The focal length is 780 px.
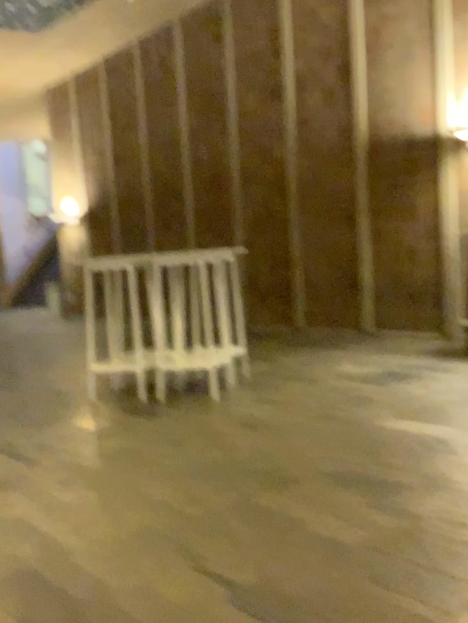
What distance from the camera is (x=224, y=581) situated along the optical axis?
2.64 meters

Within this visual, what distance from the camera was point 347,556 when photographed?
2.80 metres

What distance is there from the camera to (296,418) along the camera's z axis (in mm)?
4895

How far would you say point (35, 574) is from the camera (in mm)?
2760

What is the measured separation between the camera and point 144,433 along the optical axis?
187 inches

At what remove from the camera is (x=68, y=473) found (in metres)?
4.02

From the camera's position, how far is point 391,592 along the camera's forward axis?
8.18 feet

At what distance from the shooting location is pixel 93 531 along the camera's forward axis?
3183 mm

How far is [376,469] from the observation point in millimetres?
3805
